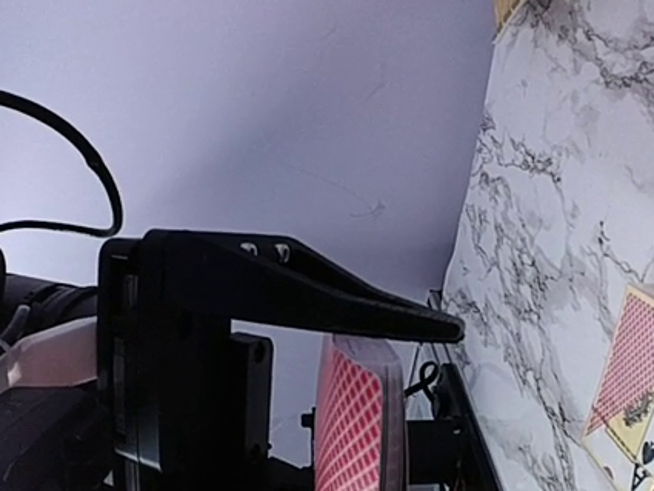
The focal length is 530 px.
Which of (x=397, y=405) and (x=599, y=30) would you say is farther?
(x=599, y=30)

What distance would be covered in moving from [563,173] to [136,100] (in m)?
0.423

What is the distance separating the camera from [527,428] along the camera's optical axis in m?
0.349

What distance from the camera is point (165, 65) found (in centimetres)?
50.8

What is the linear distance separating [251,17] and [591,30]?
12.79 inches

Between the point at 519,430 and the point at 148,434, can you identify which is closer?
the point at 148,434

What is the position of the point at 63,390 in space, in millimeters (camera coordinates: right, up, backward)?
(-62, -33, -110)

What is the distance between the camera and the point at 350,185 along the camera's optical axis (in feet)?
1.895

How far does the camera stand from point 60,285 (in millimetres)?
195

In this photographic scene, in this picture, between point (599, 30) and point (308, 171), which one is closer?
point (599, 30)

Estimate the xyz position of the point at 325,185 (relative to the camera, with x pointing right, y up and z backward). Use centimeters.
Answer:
(-0.2, 6.5, -57.8)

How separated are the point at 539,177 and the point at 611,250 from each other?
0.373 feet

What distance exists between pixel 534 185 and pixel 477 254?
0.128 m

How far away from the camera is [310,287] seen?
134mm

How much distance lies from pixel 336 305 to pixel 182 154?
466 millimetres

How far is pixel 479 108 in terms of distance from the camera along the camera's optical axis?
53.5cm

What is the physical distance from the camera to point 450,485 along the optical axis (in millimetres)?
454

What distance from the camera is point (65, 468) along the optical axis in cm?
9.3

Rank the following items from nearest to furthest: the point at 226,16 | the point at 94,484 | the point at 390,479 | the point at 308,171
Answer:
the point at 390,479, the point at 94,484, the point at 226,16, the point at 308,171

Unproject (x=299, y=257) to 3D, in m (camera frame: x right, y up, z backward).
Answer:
(-0.009, -0.004, -0.175)

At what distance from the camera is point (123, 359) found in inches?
5.63

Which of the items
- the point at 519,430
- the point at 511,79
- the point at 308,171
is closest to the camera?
the point at 519,430

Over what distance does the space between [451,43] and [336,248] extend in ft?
0.866
